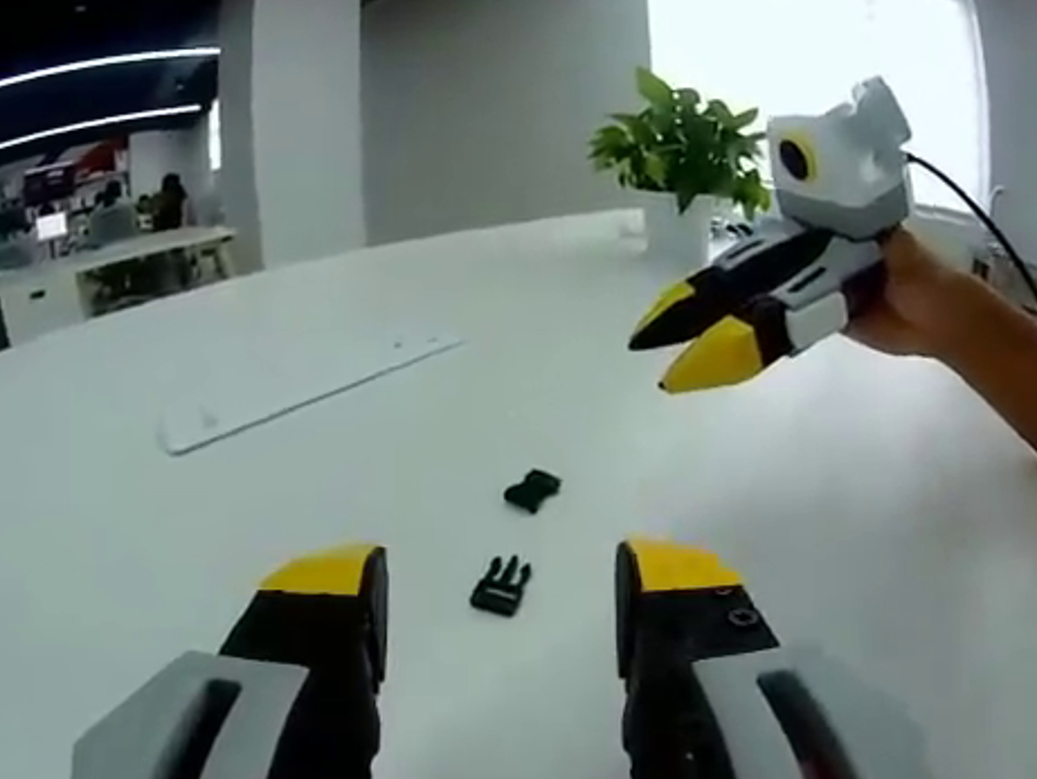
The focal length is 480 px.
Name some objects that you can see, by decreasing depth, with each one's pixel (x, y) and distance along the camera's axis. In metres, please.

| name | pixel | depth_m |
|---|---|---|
| green potted plant | [689, 160] | 0.759 |
| white rectangular board | [221, 408] | 0.350 |
| black plastic buckle | [536, 487] | 0.252 |
| black plastic buckle | [500, 591] | 0.184 |

